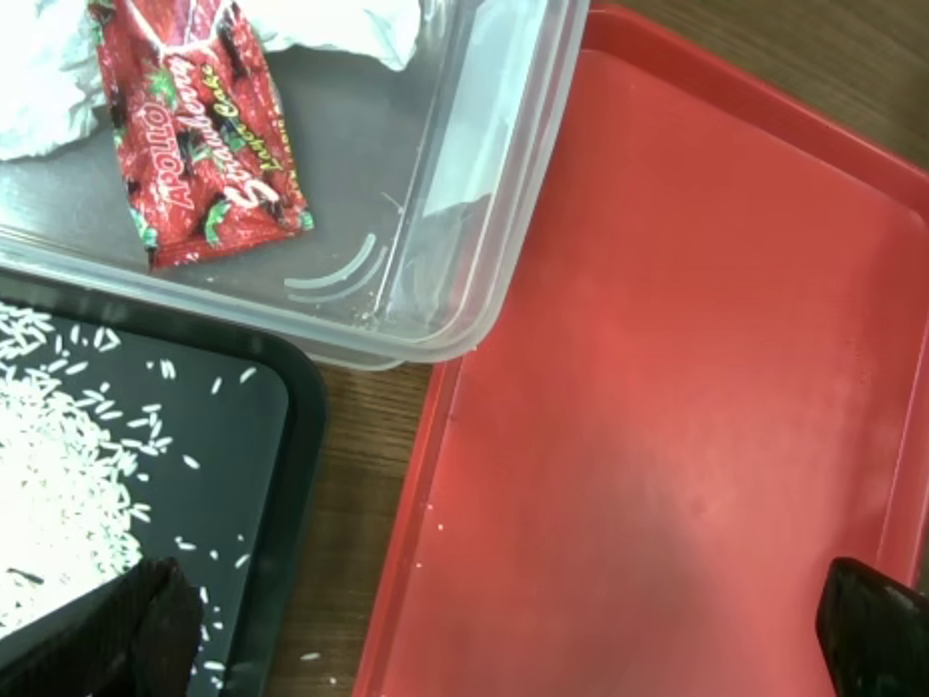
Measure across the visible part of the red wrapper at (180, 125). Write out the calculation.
True size ≈ 5.3 cm
Edges: (116, 143), (278, 98)
Size in the image = √((278 − 116)² + (143 − 98)²) = 168 px
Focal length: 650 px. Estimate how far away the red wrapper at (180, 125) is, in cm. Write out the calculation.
Distance from the camera = focal length × true size / size in the image = 650 × 5.3 / 168 = 20.5 cm
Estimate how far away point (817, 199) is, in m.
0.341
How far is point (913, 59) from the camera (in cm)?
37.0
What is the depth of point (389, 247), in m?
0.252
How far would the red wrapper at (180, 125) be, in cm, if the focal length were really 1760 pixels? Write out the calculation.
Distance from the camera = focal length × true size / size in the image = 1760 × 5.3 / 168 = 55.5 cm
